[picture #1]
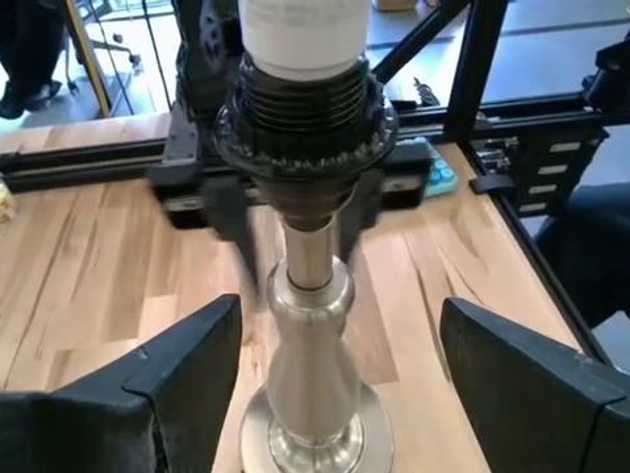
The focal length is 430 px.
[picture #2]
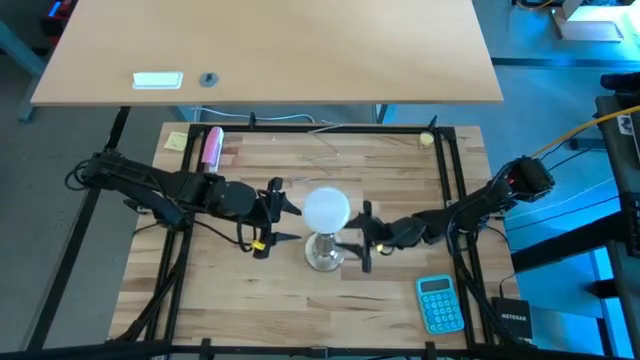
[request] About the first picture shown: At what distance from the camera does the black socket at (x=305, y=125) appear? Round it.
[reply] 6 inches
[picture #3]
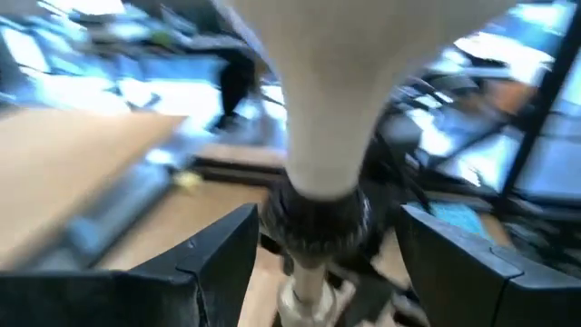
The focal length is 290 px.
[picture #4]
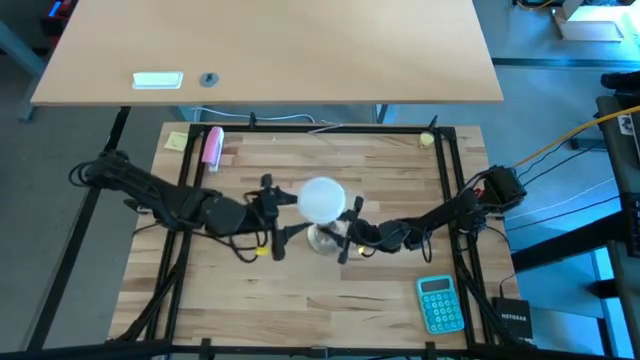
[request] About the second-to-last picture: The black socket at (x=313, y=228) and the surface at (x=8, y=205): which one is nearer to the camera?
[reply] the black socket at (x=313, y=228)
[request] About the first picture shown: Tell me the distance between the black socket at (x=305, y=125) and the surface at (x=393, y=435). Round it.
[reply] 13 inches
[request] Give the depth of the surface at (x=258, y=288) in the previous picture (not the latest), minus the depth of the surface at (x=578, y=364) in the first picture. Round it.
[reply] 17 inches
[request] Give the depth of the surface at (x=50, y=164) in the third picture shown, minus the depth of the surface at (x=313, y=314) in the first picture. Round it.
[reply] 18 inches
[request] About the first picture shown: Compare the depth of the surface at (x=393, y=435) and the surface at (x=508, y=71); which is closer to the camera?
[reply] the surface at (x=393, y=435)
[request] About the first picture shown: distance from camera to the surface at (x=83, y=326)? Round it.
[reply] 19 inches
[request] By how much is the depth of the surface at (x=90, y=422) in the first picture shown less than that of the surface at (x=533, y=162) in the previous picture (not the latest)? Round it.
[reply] 19 inches
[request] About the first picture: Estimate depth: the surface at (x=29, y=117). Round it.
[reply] 77 inches
